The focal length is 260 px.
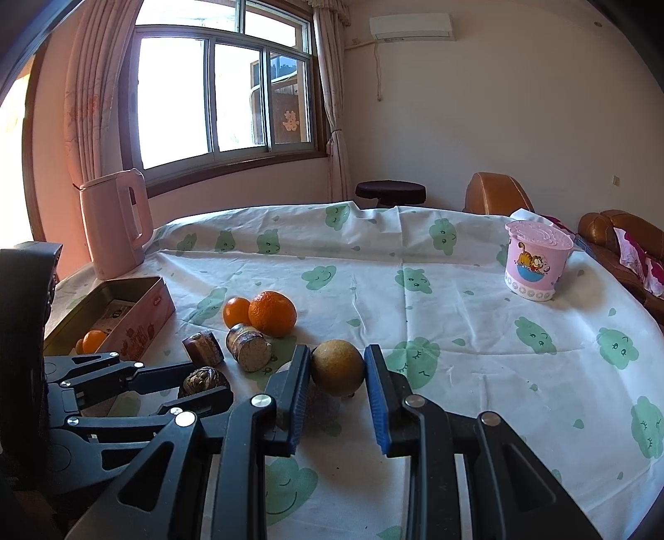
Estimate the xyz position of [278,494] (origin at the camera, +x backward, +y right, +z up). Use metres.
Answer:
(-0.112, -0.034, -0.125)

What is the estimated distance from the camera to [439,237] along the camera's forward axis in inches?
14.24

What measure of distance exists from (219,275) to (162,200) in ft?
3.52

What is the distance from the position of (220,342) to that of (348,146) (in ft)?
8.42

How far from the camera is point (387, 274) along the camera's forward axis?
33.4 cm

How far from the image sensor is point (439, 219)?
0.38m

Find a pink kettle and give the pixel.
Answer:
(114, 224)

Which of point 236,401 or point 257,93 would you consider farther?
point 257,93

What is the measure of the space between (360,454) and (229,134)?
1.82 m

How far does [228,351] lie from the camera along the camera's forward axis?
0.732 feet

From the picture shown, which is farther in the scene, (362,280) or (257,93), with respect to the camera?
(257,93)

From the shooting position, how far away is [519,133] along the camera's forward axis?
4.897ft

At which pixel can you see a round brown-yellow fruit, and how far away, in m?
(337, 368), 0.109 m

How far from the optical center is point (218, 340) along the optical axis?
0.773 feet

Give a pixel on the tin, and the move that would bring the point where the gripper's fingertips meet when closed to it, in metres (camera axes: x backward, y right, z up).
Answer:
[141,320], offset (-0.090, -0.214, -0.001)

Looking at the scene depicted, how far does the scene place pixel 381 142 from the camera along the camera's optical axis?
7.125 ft

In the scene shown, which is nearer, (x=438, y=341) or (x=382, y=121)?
(x=438, y=341)

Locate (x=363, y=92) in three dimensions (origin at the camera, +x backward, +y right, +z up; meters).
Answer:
(-1.969, 0.284, 1.914)

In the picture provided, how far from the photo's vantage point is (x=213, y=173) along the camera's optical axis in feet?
4.16

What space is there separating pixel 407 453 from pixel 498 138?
2515mm
